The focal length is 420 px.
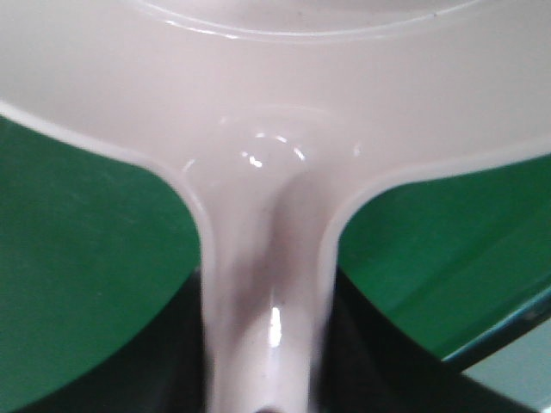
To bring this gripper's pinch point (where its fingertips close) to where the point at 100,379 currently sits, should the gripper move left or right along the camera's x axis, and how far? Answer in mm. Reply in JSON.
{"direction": "left", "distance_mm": 25}

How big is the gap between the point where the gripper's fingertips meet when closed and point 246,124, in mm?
49

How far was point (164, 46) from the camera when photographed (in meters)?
0.13

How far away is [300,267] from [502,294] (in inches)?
4.98

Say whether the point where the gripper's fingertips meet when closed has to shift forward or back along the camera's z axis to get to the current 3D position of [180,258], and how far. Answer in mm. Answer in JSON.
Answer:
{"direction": "forward", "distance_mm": 73}

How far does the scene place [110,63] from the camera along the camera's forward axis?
4.70 inches

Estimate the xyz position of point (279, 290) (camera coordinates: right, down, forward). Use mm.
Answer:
(4, 26, 107)

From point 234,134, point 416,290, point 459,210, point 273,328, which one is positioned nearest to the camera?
point 273,328

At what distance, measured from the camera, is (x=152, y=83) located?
0.410 feet

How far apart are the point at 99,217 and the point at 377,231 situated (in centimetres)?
11.9

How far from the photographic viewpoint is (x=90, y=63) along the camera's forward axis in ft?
0.39

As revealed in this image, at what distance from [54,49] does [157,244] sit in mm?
97

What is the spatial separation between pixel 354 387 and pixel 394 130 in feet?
0.24

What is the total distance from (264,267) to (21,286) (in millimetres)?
183

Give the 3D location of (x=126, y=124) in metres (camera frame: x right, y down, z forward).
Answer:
(-0.039, -0.018, 0.122)

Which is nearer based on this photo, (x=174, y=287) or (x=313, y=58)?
(x=313, y=58)

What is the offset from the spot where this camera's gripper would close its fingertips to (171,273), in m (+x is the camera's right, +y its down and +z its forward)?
(-0.044, 0.011, 0.083)

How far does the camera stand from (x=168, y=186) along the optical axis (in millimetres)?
167

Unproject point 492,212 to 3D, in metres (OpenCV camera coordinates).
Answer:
(0.089, 0.010, 0.166)

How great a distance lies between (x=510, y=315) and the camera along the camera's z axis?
18.6cm

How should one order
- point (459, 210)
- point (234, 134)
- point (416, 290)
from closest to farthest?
point (234, 134) → point (459, 210) → point (416, 290)

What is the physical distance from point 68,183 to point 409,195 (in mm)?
140

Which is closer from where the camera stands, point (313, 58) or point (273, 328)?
point (273, 328)

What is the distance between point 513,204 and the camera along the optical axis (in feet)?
0.54

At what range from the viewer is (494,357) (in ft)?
0.66

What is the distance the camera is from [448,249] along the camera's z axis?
180 millimetres

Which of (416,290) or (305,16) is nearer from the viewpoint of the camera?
(305,16)
